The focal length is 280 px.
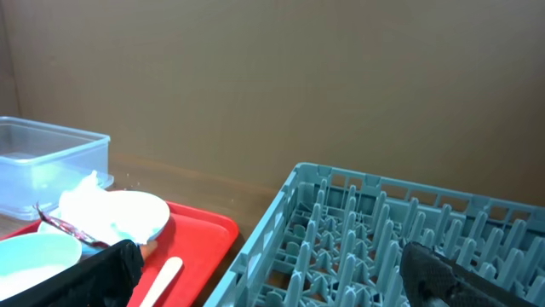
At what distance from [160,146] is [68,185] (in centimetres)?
25.4

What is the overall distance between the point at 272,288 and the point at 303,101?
0.38 meters

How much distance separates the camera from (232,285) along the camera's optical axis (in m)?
0.25

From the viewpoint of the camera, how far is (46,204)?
0.48 m

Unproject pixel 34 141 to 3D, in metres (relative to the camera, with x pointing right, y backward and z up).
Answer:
(-0.547, -0.636, 0.027)

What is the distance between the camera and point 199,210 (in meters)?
0.50

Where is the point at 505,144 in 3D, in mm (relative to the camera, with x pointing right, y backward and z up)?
(435, -504, 15)

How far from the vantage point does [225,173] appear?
0.70m

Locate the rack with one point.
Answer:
(383,230)

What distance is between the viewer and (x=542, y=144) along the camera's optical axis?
19.21 inches

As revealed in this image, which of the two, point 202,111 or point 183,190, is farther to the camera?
point 202,111

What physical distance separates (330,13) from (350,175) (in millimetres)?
318

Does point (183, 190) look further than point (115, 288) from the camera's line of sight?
Yes

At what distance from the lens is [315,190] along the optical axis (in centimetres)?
56.5

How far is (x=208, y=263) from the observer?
39.8 cm

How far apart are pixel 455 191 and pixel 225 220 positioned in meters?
0.42

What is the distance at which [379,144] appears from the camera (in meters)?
0.57

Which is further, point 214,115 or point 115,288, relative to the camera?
point 214,115
